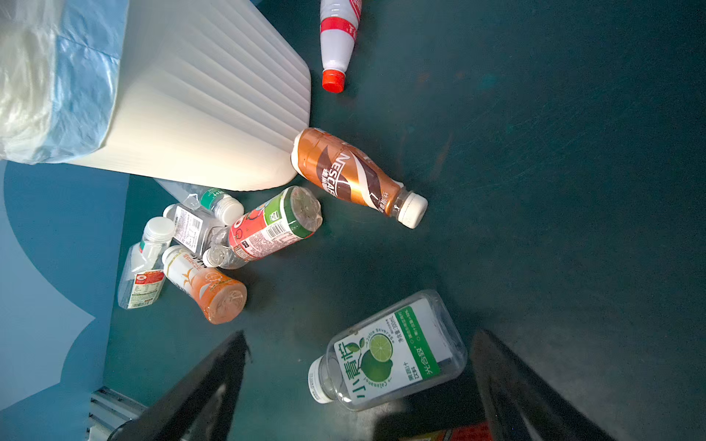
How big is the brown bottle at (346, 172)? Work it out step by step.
Actual size ~ 16.2 cm
Edges: (294, 141), (421, 217)
Size in pixels = sqrt((421 - 294)**2 + (217 - 141)**2) = 148 px
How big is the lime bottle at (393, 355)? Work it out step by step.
Actual size ~ 15.7 cm
Edges: (313, 396), (454, 326)
Size in pixels = sqrt((454 - 313)**2 + (396 - 326)**2) = 157 px
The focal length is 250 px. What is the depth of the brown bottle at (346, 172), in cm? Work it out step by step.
Distance from the camera = focal length * actual size / size in pixels = 250 * 16.2 / 148 = 27.4 cm
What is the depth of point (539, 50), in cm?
23.4
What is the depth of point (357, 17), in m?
0.331
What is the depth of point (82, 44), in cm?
15.1
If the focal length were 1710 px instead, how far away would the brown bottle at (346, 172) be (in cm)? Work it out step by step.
Distance from the camera = focal length * actual size / size in pixels = 1710 * 16.2 / 148 = 187.2 cm
